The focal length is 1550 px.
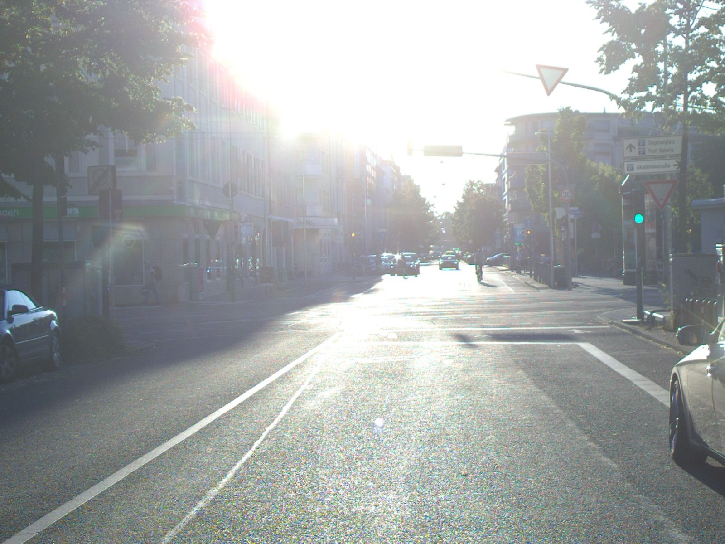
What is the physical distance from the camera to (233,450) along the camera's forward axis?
12312mm

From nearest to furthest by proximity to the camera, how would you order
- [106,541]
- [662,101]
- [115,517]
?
[106,541] → [115,517] → [662,101]

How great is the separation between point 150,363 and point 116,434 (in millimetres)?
10479

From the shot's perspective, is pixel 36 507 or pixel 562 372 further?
pixel 562 372

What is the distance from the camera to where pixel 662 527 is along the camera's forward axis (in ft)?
28.7

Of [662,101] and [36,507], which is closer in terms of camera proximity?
[36,507]

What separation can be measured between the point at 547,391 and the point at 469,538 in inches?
366

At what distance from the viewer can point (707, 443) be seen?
1108 cm

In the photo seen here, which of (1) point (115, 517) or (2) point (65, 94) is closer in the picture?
(1) point (115, 517)

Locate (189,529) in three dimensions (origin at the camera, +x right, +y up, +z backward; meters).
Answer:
(-0.94, -1.40, -8.50)

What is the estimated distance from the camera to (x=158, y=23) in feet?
89.3

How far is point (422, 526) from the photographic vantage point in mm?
8739

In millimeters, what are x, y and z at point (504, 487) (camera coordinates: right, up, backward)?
(941, -1421, -10316)

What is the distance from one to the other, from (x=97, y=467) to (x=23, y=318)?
1074 cm

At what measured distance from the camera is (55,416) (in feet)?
52.4

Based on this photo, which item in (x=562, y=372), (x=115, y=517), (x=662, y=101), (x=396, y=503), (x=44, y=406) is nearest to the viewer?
(x=115, y=517)

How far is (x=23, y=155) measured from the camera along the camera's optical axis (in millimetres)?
27105

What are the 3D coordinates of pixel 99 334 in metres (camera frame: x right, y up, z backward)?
(-4.42, -1.04, -26.10)

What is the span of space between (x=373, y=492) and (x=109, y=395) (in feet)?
29.5

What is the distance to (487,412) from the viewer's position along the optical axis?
15280 mm

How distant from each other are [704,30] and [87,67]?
1266 cm

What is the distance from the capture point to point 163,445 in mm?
12755

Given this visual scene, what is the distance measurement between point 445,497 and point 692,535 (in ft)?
6.13
